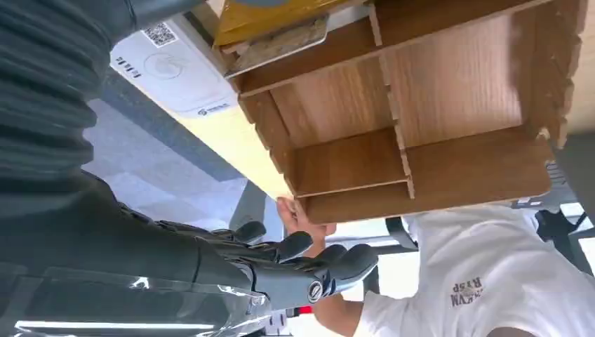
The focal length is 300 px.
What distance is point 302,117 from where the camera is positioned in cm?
27.7

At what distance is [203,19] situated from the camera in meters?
0.251

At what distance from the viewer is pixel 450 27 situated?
0.167m

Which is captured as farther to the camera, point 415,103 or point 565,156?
point 565,156

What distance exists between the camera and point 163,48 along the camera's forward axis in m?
0.246

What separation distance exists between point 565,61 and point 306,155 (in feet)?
0.639

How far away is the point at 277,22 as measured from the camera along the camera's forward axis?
0.615ft

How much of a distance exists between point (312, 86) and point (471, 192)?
0.155m

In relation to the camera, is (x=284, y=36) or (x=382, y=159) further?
(x=382, y=159)

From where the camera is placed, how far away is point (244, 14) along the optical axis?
0.204 m

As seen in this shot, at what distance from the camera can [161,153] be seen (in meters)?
1.941

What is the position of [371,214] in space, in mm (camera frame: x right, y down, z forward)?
(65, 39, 267)

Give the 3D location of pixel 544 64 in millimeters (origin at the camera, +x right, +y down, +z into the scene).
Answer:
(164, -71, 200)

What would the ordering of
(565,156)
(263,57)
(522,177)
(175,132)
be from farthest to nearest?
(175,132) → (565,156) → (522,177) → (263,57)

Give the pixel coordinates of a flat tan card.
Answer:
(277,43)

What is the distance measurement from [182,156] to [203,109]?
1782 millimetres

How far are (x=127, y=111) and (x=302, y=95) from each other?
1.618m

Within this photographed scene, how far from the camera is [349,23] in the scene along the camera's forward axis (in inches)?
8.04
